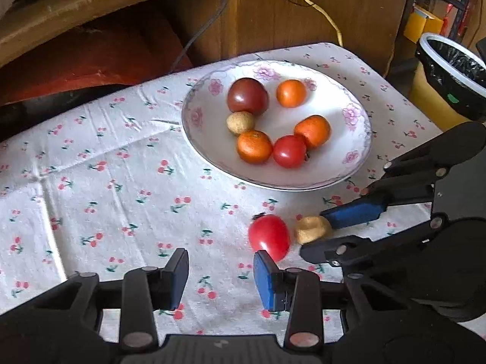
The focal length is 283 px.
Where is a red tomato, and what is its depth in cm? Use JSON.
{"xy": [269, 237], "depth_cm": 19.3}
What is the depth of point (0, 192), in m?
0.233
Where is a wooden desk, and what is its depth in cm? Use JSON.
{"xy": [104, 3], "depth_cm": 20.2}
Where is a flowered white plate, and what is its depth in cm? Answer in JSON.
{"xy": [351, 169], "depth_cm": 21.5}
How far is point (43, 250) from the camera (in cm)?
20.2
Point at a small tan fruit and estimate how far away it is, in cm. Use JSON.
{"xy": [311, 229], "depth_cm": 19.8}
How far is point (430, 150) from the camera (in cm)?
14.6
